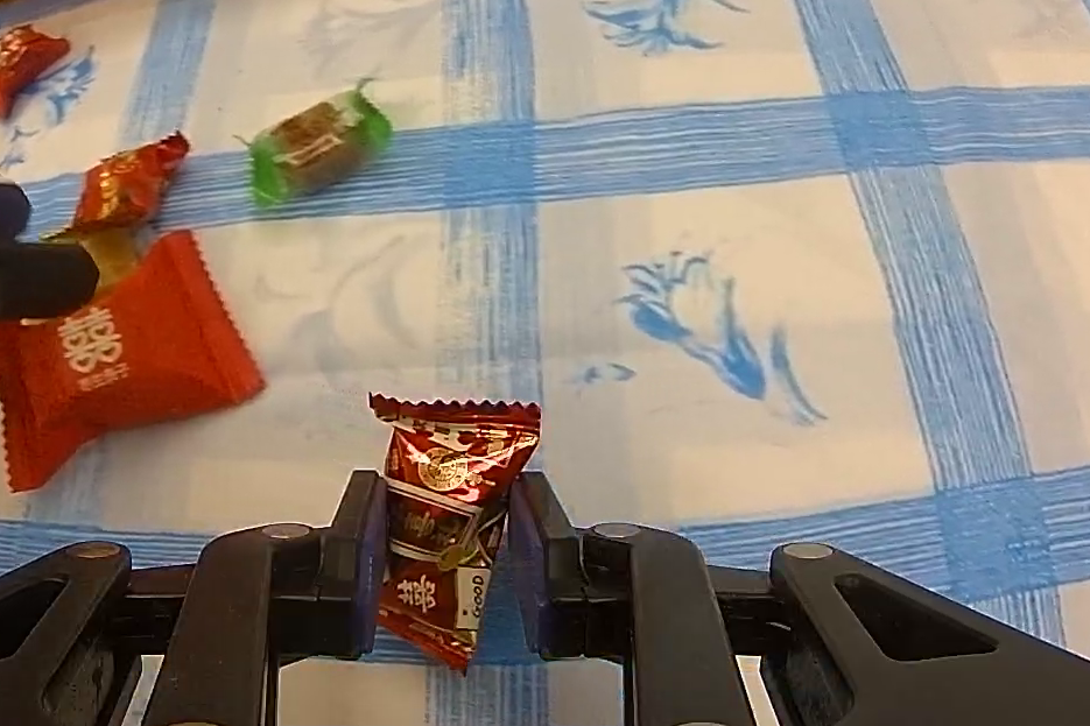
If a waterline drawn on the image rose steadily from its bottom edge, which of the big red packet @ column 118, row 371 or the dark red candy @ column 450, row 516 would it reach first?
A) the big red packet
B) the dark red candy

B) the dark red candy

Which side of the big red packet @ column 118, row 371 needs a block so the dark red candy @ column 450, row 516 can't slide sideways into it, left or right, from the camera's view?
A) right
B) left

A) right

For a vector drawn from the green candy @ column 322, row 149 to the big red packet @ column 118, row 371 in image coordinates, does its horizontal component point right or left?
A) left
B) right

A) left

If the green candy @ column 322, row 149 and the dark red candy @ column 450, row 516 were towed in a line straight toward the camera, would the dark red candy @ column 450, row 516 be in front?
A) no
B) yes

B) yes

